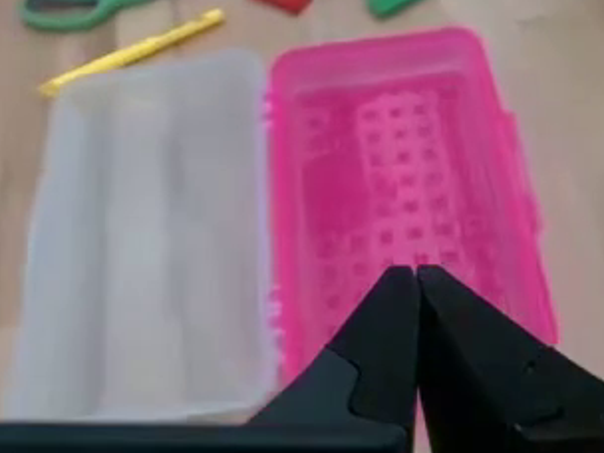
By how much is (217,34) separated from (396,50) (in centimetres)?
13.7

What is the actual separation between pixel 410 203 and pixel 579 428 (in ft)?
1.040

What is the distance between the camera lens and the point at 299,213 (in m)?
0.378

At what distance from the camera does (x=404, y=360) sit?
7.1cm

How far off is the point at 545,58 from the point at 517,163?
0.330 ft

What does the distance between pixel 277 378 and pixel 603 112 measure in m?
0.249

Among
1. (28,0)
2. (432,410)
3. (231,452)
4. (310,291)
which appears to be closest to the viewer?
(231,452)

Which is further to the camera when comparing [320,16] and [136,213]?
[320,16]

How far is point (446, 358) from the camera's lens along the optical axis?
0.267 ft

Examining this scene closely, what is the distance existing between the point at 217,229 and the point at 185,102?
9.0 cm

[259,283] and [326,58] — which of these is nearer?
[259,283]

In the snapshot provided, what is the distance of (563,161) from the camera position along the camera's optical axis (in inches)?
14.53

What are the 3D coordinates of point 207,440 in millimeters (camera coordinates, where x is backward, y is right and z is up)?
(-36, -5, -11)

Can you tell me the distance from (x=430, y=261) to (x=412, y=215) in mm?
30

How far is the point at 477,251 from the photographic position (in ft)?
1.149

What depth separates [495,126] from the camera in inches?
14.19

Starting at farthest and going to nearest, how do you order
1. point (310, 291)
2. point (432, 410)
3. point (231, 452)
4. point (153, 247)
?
1. point (153, 247)
2. point (310, 291)
3. point (432, 410)
4. point (231, 452)

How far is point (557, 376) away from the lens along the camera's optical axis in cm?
6.6

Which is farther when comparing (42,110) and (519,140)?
(42,110)

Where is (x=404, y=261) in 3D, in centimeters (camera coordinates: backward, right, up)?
(-35.5, 5.7, -1.9)

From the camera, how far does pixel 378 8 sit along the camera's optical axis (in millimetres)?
435

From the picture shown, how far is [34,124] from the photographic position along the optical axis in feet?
1.464

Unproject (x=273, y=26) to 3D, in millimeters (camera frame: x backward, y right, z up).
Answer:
(-451, -20, 142)
